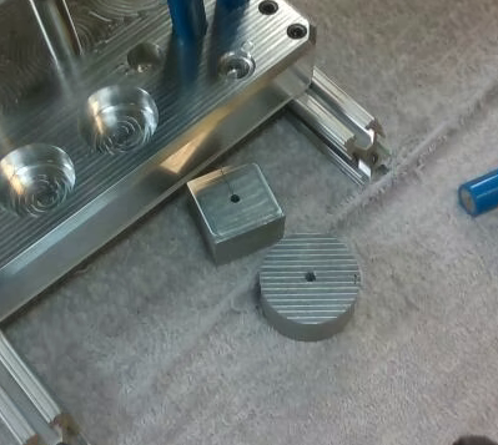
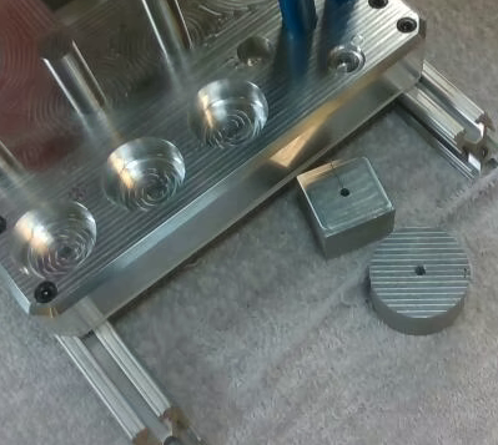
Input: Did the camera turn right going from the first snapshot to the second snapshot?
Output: no
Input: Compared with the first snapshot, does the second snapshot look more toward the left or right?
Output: left
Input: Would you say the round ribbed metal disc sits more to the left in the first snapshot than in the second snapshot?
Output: yes
